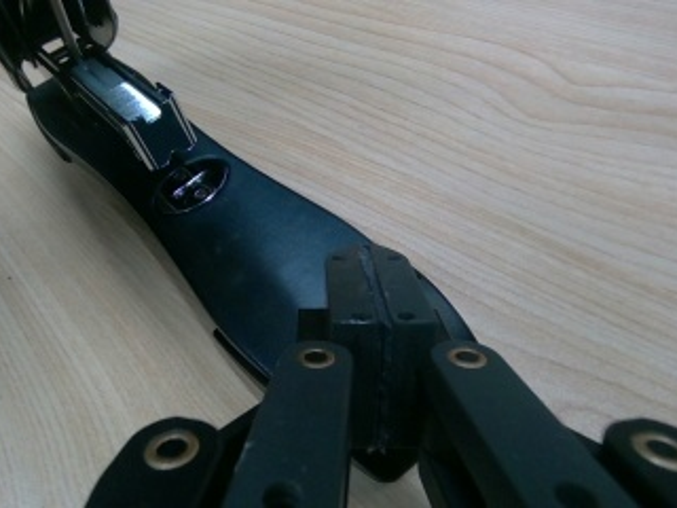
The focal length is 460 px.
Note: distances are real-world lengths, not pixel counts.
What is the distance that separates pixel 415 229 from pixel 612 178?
63 mm

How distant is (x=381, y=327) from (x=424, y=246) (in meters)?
0.071

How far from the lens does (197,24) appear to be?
270mm

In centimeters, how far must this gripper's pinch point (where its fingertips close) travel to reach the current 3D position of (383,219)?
4.6

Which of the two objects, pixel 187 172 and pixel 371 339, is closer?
pixel 371 339

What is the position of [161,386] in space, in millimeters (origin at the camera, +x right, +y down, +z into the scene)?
(-51, 38, 130)

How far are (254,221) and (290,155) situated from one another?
0.046 metres

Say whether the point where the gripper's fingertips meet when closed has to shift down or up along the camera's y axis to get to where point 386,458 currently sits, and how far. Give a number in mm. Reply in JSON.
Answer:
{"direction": "down", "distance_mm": 31}

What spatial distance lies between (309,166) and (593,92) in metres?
0.109

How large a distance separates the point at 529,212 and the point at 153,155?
0.403 ft

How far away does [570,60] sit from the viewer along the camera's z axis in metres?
0.186

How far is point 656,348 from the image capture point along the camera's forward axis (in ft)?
0.373

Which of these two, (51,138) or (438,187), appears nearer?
(438,187)

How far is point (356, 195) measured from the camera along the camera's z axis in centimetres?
16.2

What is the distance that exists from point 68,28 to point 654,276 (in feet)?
0.689

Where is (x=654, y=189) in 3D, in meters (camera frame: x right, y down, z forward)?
(0.096, -0.020, 0.142)

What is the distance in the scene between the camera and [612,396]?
0.109 meters

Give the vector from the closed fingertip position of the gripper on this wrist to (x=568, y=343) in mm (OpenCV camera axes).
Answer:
(53, 16, 5)

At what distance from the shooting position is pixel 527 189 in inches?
5.91

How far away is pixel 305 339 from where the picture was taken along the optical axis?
82 millimetres

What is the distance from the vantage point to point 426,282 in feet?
0.439

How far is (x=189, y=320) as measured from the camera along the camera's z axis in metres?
0.142

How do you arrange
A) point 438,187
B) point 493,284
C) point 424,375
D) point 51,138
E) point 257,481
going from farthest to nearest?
point 51,138 → point 438,187 → point 493,284 → point 424,375 → point 257,481

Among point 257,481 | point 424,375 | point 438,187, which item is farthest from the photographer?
point 438,187

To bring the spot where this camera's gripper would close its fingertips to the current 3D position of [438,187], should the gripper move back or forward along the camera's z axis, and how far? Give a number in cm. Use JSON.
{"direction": "forward", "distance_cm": 4.5}

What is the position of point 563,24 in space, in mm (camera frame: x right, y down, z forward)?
(98, -100, 202)
